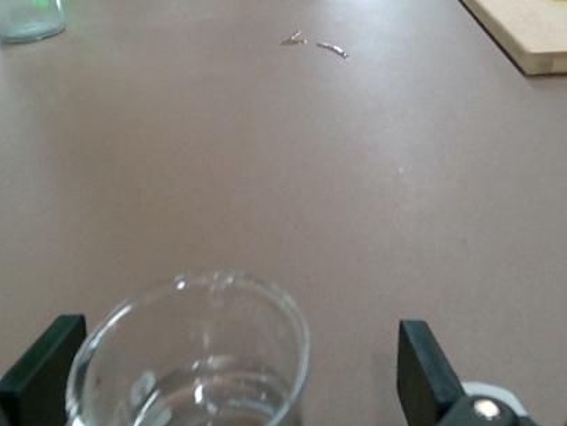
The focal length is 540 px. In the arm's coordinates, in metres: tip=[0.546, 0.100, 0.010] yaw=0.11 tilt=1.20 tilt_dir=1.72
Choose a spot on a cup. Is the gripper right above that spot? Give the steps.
Cup: at (190, 382)
Where the gripper would land: (253, 359)
Gap right in the image ≈ -0.020 m
Gap up in the image ≈ -0.007 m
Image right, in the arm's axes = (cos(yaw), sin(yaw)) = (cos(0.11), sin(0.11)) = (0.994, 0.110)
Image up, in the arm's axes = (-sin(yaw), cos(yaw)) = (-0.110, 0.994)
Move = gap right × image right + gap up × image up = -0.020 × (0.994, 0.110) + (-0.007) × (-0.110, 0.994) = (-0.019, -0.009) m
Target = tip + move = (0.546, 0.100) + (-0.019, -0.009) = (0.527, 0.091) m
Length of the move = √((-0.019)² + (-0.009)²) = 0.021 m
Lined up (within 0.02 m)? 0.021 ≥ 0.02, so no
